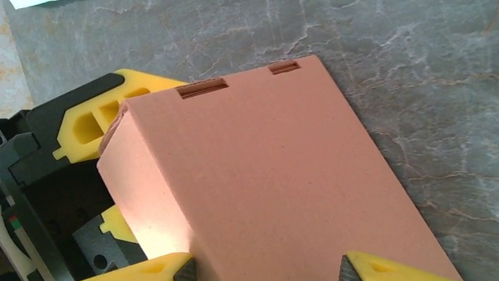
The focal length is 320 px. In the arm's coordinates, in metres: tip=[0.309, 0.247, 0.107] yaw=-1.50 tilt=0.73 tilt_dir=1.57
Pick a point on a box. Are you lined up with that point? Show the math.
Box: at (250, 171)
Going straight down, the gripper lands at: (270, 262)
Error right in the picture: about -0.020 m
Error up in the picture: about 0.018 m
Picture right, in the arm's axes = (cos(yaw), sin(yaw)) = (cos(-1.50), sin(-1.50)) = (0.071, -0.997)
Picture up, in the arm's axes = (-sin(yaw), cos(yaw)) = (0.997, 0.071)
Move = error right * picture right + error up * picture up = -0.020 * (0.071, -0.997) + 0.018 * (0.997, 0.071) = (0.017, 0.021) m
Target = tip + move = (0.309, 0.247) + (0.017, 0.021) = (0.326, 0.268) m
Length of the move = sqrt(0.017^2 + 0.021^2) = 0.027 m
Lined up (within 0.02 m)? 0.027 >= 0.02, so no
